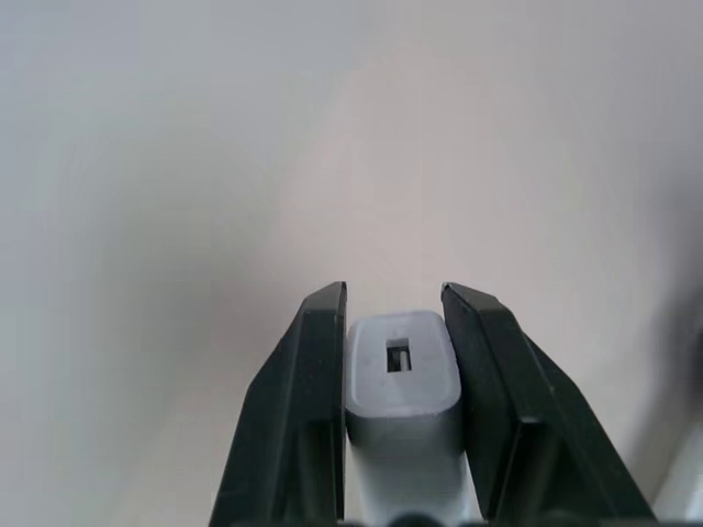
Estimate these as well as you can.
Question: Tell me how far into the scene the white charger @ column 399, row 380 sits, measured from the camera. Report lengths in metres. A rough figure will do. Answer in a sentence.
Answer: The camera sees the white charger @ column 399, row 380 at a depth of 0.08m.

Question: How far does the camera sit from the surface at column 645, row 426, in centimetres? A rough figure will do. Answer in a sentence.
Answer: Seen from the camera, the surface at column 645, row 426 lies at a depth of 24cm.

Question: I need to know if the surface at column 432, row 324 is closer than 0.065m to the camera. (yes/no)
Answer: No.

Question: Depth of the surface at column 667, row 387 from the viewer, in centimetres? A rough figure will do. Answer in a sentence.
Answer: In camera coordinates, the surface at column 667, row 387 has a depth of 25cm.

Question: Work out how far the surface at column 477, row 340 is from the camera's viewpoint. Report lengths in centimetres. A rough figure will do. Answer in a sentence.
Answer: The camera sees the surface at column 477, row 340 at a depth of 8cm.

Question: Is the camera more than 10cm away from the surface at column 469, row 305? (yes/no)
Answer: No.

